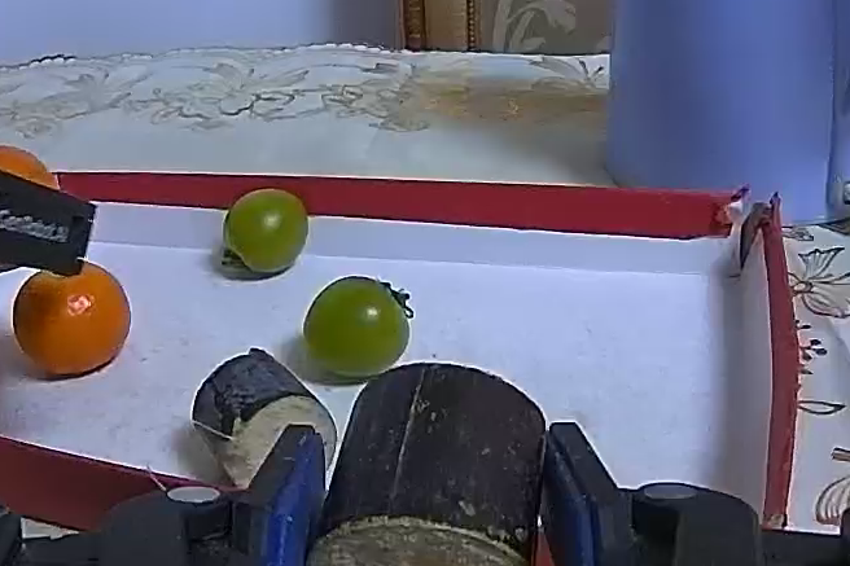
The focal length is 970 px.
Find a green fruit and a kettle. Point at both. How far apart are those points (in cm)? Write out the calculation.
Green fruit: at (263, 227), depth: about 38.8 cm
Kettle: at (767, 52), depth: about 40.0 cm
Difference across the image: about 22.7 cm
Depth difference = 40.0 - 38.8 = 1.2 cm
Straight-line distance = sqrt(difference across the image^2 + depth difference^2) = sqrt(22.7^2 + 1.2^2) = 22.7 cm
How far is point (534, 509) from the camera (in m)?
0.122
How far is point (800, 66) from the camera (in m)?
0.398
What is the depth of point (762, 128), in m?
0.412
